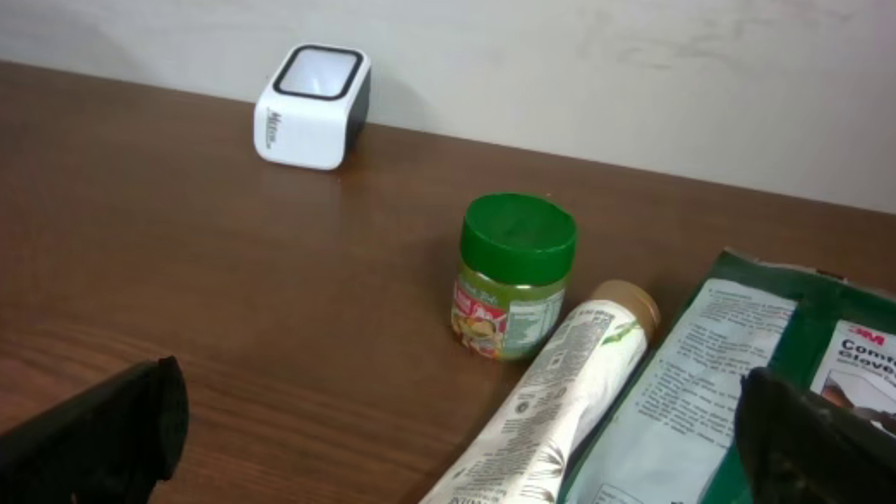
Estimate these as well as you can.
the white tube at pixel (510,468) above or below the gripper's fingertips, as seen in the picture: below
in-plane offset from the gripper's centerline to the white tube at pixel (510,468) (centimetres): right 2.7 and down 13.4
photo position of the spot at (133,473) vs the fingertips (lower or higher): lower
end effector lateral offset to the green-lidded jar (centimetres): right 3.8
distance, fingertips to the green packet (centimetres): 28.5
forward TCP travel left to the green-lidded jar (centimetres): 19.8
